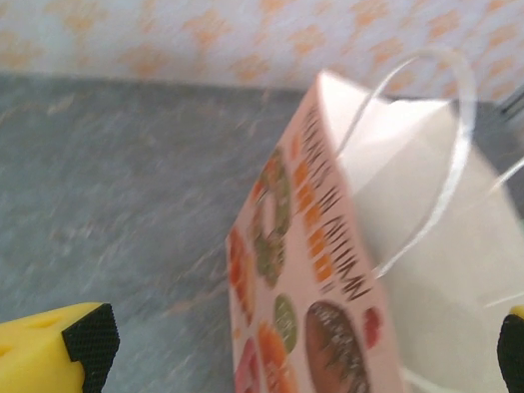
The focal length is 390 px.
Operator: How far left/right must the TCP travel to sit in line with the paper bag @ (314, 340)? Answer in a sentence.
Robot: Compared with the fingertips, the paper bag @ (314, 340) sits off to the side by 0.5 centimeters to the right.
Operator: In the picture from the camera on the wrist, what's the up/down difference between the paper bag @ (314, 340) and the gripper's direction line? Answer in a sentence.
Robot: Aligning the fingers with the paper bag @ (314, 340), as seen in the wrist camera, takes a vertical move of 11.7 centimeters down.
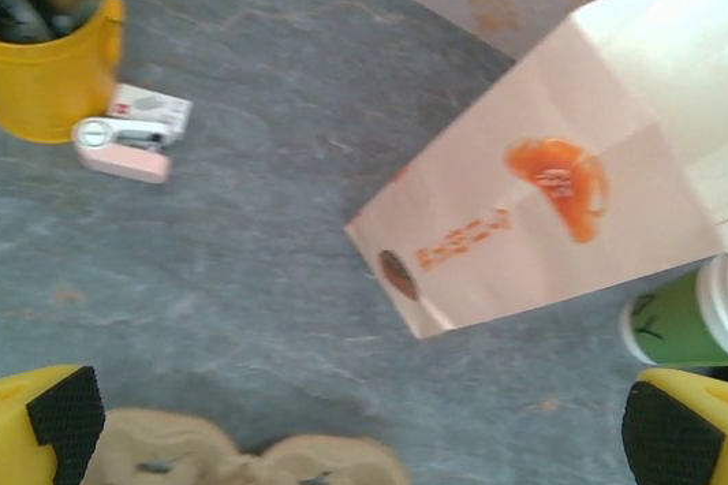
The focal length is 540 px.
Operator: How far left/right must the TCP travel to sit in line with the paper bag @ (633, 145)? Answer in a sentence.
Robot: Compared with the fingertips, the paper bag @ (633, 145) sits off to the side by 11.0 centimeters to the right.
